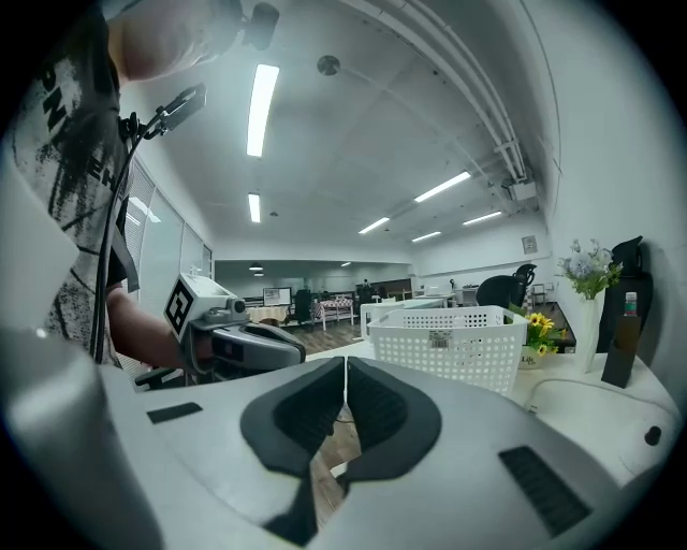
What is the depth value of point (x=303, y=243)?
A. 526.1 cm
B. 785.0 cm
A
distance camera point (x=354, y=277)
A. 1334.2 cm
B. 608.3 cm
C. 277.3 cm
B
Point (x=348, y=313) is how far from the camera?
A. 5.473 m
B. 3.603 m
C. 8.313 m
A
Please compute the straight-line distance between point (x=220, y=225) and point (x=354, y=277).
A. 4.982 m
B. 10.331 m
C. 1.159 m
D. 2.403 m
A
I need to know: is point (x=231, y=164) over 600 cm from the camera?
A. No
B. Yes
A
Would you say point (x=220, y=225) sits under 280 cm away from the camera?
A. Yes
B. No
B
